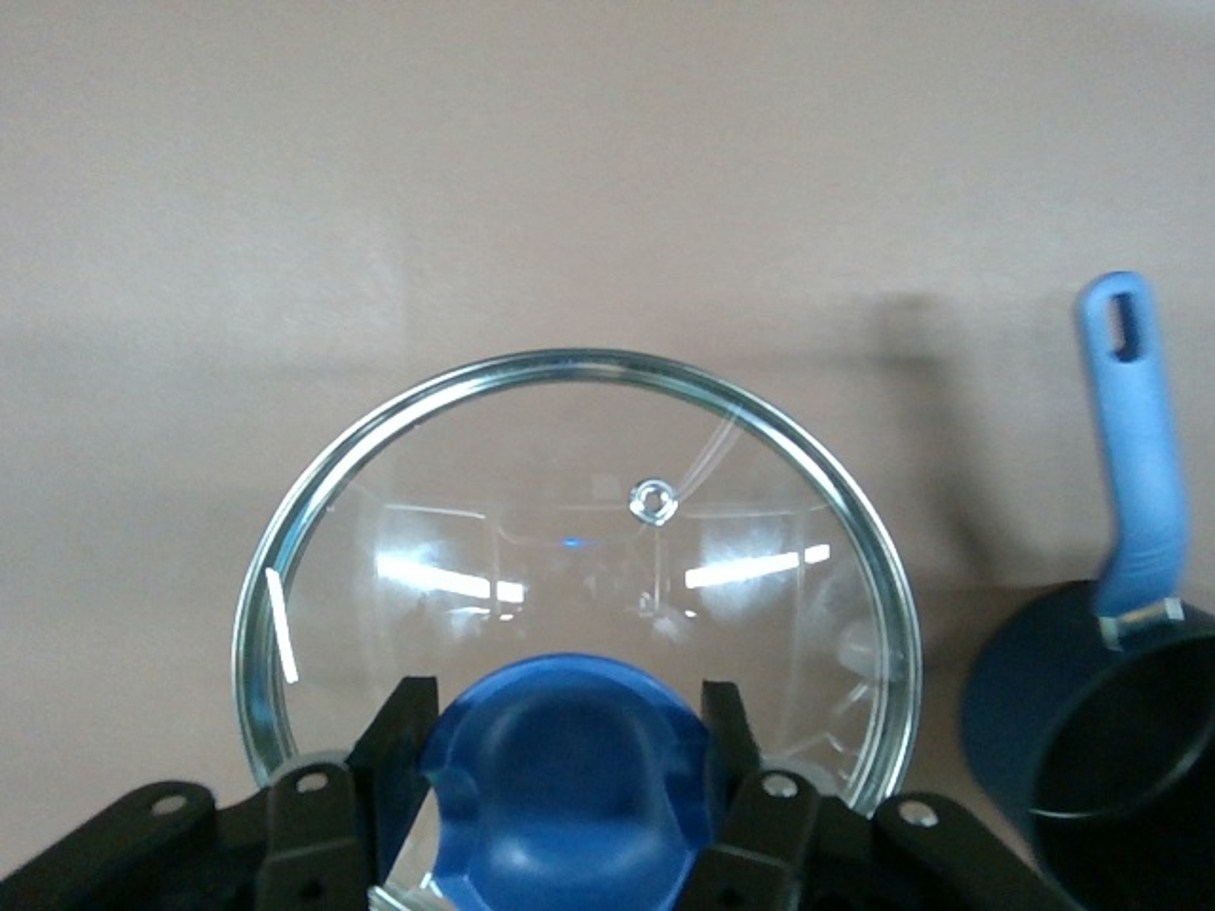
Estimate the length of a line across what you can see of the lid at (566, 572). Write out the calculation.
Real span ≈ 16.5 cm
Edge pixels: (255, 558), (907, 589)
Span in the image = √((907 - 255)² + (589 - 558)²) = 653 px
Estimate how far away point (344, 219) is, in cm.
37.6
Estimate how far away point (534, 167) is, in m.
0.374
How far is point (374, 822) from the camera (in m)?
0.121
